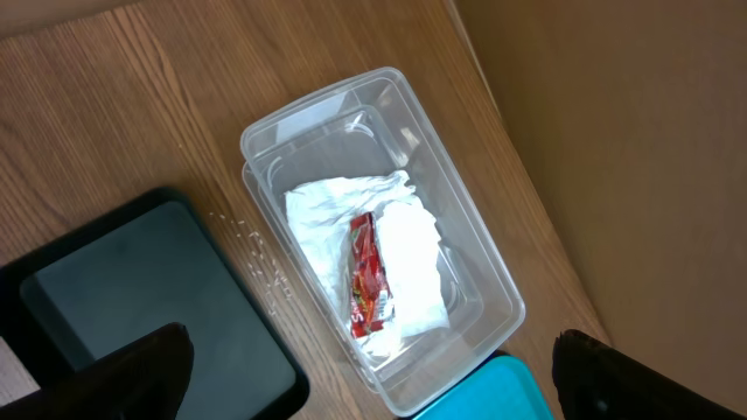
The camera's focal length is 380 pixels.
distance camera the red wrapper
I need it in m. No need to be exact.
Answer: 0.41
Need the red wrapper's length. I need it in m. No need to be exact.
Answer: 0.13
